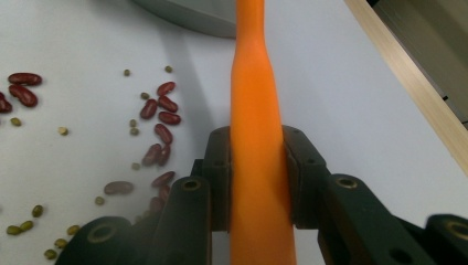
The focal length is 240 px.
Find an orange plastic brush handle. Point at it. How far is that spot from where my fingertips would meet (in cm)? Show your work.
Where the fingertips would meet: at (252, 150), depth ≈ 11.2 cm
Orange plastic brush handle: at (262, 235), depth ≈ 7.4 cm
Forward = object depth − fingertip depth = 7.4 − 11.2 = -3.8 cm
Right of the fingertips ≈ 0.0 cm
Down from the fingertips ≈ 2.4 cm
Straight-line distance = √(forward² + right² + down²) = √((-3.8)² + 0.0² + 2.4²) = 4.5 cm
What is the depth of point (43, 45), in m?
0.167
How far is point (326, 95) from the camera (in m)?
0.225
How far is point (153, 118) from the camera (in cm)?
16.3
